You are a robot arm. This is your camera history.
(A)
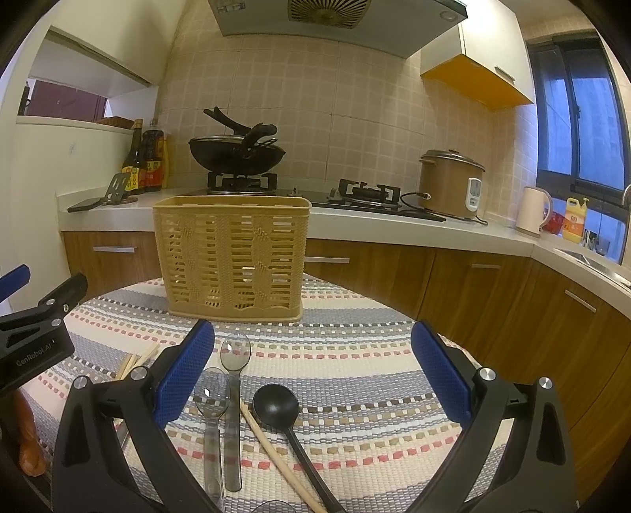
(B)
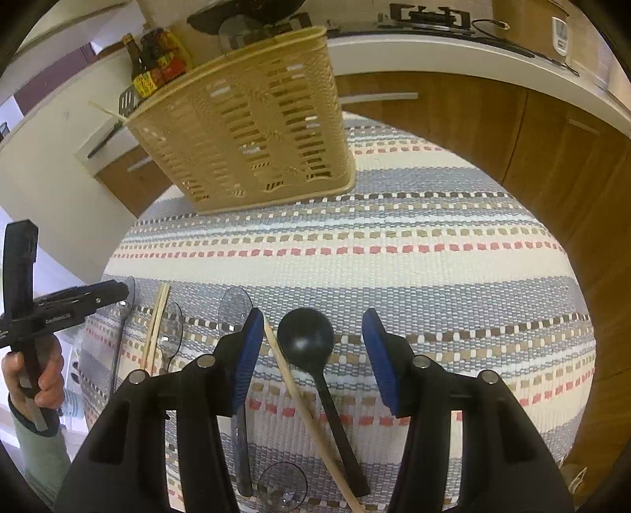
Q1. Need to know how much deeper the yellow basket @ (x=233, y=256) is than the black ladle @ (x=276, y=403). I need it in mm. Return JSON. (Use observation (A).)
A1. {"estimate_mm": 88}

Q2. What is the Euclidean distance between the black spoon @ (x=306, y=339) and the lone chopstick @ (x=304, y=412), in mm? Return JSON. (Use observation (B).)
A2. {"estimate_mm": 52}

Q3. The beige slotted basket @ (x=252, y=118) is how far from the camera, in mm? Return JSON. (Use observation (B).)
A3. {"estimate_mm": 152}

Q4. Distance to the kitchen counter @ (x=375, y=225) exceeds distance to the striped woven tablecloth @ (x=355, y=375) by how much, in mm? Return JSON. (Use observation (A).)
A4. {"estimate_mm": 253}

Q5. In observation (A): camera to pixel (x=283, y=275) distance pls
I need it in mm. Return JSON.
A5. {"estimate_mm": 276}

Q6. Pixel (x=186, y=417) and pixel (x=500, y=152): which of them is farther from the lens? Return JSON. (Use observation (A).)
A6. {"estimate": "pixel (x=500, y=152)"}

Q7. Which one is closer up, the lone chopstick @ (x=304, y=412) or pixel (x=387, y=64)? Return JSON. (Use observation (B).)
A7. {"estimate": "lone chopstick @ (x=304, y=412)"}

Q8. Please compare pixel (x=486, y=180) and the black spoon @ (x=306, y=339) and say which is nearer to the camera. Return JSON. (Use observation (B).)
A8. {"estimate": "black spoon @ (x=306, y=339)"}

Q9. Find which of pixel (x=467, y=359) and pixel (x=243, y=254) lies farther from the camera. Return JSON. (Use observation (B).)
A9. {"estimate": "pixel (x=243, y=254)"}

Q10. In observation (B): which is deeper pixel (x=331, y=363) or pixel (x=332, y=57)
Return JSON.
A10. {"estimate": "pixel (x=332, y=57)"}

